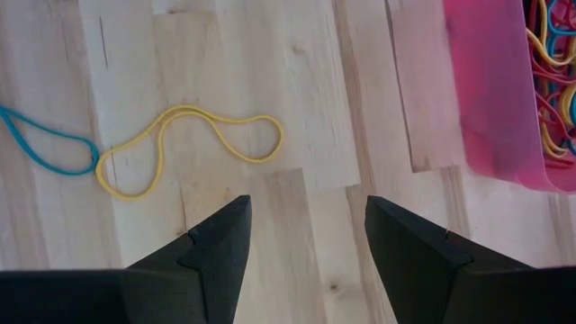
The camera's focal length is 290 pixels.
How far is the pink bin at 484,22 beyond where the jaws currently end, along the gripper axis? Use cm. Round it. 13
Work out how much the end effector should move sideways and vertically to point at the pink bin at 484,22. Use cm. Round it. Positive means right and up. [13, 8]
